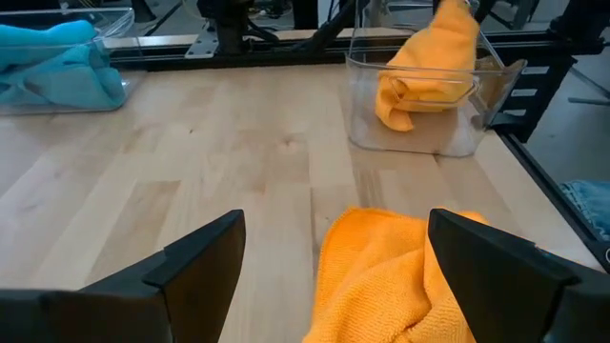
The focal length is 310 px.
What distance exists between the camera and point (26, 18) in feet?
1.52

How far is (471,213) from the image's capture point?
0.26 meters

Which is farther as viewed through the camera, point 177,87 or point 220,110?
point 177,87

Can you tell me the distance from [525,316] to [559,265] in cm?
1.3

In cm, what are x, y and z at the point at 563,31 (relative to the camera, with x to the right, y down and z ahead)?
(44.1, -24.6, 52.6)

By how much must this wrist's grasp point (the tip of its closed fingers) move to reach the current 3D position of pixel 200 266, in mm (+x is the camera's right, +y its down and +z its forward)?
(-36, 3, -35)

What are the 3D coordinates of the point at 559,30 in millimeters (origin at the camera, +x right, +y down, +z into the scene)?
(439, -252, 531)

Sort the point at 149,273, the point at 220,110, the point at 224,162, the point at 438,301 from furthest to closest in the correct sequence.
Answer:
the point at 220,110, the point at 224,162, the point at 438,301, the point at 149,273

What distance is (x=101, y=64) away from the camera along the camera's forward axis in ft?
1.38

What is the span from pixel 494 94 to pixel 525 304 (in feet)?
0.91

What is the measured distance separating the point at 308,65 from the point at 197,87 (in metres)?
0.19

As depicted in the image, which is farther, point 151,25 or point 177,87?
point 151,25

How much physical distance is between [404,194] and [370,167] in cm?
5.1

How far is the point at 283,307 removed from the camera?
23.0cm

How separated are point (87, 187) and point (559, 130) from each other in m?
1.99

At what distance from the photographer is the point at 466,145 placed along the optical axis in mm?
335

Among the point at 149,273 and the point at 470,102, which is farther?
the point at 470,102

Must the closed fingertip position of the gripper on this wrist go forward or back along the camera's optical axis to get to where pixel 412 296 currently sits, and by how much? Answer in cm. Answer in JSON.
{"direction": "forward", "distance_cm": 8.2}

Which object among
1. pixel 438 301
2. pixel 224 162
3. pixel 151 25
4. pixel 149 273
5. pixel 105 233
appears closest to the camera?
pixel 149 273

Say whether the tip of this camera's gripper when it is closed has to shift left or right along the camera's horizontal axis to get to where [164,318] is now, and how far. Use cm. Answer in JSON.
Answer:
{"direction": "left", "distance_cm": 3.8}

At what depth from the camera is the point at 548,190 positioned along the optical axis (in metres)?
0.30

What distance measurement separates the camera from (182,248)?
0.08 m

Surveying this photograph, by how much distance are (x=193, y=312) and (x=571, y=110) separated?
88.56 inches

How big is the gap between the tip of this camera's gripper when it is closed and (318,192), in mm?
205

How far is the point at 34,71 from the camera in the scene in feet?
1.33

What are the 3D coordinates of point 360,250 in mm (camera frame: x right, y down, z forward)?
(44, 62, 253)

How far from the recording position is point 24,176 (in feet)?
1.15
